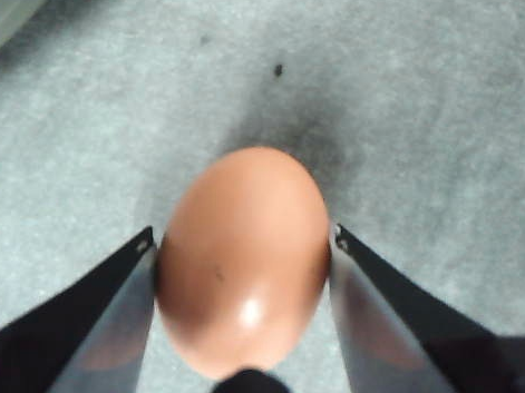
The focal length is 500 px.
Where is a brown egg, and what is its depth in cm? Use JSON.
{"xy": [242, 261], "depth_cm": 10.8}
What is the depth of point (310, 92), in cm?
15.0
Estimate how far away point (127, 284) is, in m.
0.099
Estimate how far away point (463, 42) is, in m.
0.144
